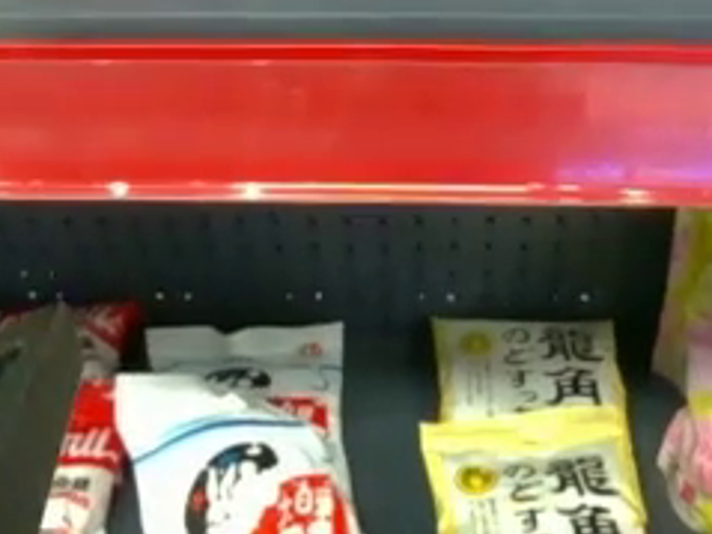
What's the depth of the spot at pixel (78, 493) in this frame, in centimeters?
51.2

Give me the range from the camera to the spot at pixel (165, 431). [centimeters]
49.7

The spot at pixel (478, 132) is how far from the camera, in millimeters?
223

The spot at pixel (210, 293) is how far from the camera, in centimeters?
62.1

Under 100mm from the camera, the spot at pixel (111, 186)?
Nope.

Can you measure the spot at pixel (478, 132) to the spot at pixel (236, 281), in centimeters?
40.4

